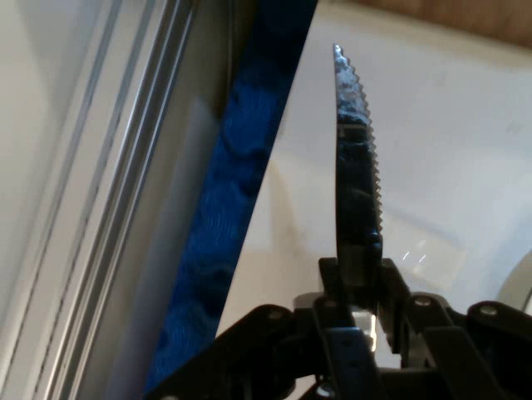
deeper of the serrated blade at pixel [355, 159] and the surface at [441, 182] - the surface at [441, 182]
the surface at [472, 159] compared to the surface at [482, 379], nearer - the surface at [482, 379]
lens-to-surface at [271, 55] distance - 61 cm
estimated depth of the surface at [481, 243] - 35 cm
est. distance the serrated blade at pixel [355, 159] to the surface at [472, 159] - 22 cm
